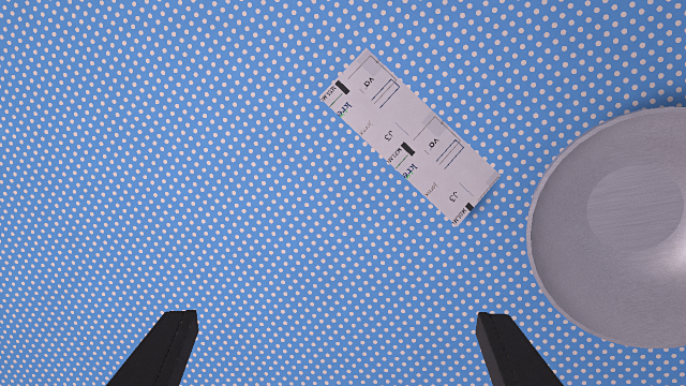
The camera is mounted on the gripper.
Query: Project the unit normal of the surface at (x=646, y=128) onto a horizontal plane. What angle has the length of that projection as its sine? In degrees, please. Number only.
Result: 49
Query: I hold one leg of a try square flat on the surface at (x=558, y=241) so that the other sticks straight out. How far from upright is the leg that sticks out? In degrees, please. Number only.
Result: 43
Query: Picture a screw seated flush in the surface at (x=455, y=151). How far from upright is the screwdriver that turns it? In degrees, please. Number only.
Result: 29
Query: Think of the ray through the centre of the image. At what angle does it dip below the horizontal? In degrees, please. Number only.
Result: 71
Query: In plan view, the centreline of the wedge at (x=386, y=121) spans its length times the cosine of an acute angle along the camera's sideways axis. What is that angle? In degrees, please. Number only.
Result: 42
